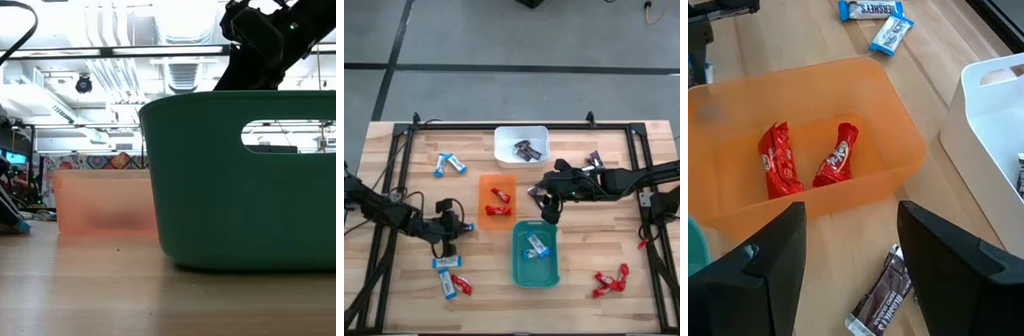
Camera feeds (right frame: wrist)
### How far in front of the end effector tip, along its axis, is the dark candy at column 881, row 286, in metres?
0.089 m

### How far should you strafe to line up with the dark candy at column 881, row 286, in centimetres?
right by 2.7 cm

